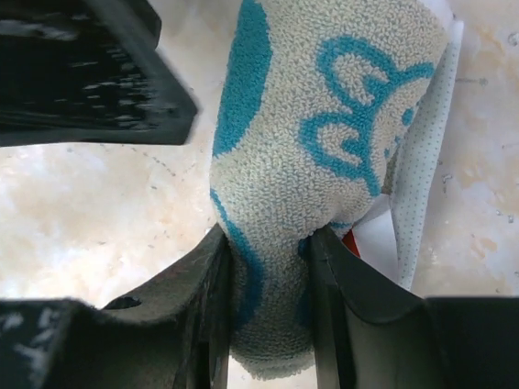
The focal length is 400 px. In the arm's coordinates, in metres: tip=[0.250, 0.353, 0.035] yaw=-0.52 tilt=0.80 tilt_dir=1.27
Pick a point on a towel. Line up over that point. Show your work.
Towel: pixel (345, 26)
Going straight down, the gripper lands at: (276, 226)
Error right in the picture ≈ 0.027 m
Error up in the picture ≈ 0.062 m
Picture right, in the arm's axes = (cos(yaw), sin(yaw)) = (cos(-0.52), sin(-0.52)) = (0.868, -0.497)
Picture up, in the arm's axes = (-sin(yaw), cos(yaw)) = (0.497, 0.868)
Move = error right · picture right + error up · picture up = 0.027 · (0.868, -0.497) + 0.062 · (0.497, 0.868) = (0.054, 0.040) m
New position = tip + move = (0.250, 0.353) + (0.054, 0.040) = (0.304, 0.393) m
Distance to move = √(0.054² + 0.040²) = 0.067 m
Already lined up (within 0.02 m)? 0.067 ≥ 0.02, so no
